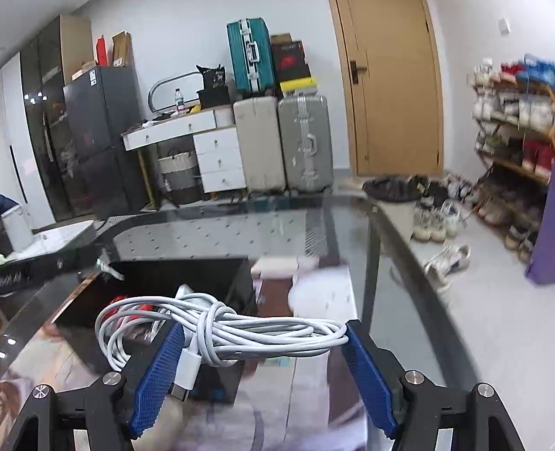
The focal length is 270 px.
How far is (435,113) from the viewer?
1994 mm

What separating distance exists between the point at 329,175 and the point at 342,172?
1.738ft

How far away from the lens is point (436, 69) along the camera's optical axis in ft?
5.893

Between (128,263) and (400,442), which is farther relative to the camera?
(128,263)

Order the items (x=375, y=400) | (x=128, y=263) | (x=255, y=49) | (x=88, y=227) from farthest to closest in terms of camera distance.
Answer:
(x=255, y=49)
(x=88, y=227)
(x=128, y=263)
(x=375, y=400)

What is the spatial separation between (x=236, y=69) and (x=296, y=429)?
78.53 inches

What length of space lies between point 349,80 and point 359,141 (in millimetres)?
559

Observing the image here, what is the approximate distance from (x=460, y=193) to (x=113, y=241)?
2003 millimetres

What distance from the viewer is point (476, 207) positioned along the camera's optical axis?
141.9 cm

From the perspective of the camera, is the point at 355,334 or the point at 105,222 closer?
the point at 355,334

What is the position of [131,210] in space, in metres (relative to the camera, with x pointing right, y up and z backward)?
(-1.296, 0.168, -2.134)

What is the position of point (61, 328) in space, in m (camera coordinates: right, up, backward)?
(-0.201, -0.090, -0.175)

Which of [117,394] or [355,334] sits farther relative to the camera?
[355,334]

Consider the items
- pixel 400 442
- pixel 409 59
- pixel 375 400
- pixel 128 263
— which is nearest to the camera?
pixel 400 442

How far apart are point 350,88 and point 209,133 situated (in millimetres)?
1229

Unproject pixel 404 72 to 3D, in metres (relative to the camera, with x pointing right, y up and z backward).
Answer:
(1.114, 1.370, -1.883)

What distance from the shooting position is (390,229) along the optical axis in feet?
1.460

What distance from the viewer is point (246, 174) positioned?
6.471ft

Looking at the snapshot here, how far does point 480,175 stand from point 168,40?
285.2cm

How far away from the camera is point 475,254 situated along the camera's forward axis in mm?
1051

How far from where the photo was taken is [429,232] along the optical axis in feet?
3.833

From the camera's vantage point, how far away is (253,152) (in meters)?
1.890

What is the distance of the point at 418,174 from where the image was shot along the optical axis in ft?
7.426
